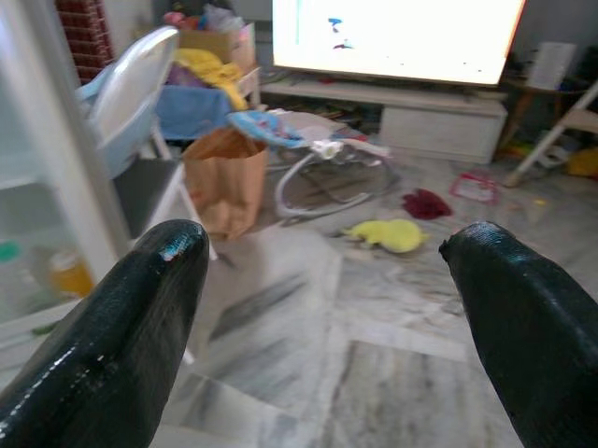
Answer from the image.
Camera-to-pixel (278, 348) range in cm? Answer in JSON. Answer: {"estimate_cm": 102.4}
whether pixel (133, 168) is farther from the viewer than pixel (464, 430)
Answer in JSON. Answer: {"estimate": true}
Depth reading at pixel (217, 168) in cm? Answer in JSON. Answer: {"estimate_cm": 125.6}
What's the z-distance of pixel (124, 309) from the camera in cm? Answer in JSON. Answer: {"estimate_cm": 6.3}
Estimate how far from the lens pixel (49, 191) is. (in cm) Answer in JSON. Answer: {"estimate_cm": 55.5}
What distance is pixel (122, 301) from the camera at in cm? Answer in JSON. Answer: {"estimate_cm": 6.4}
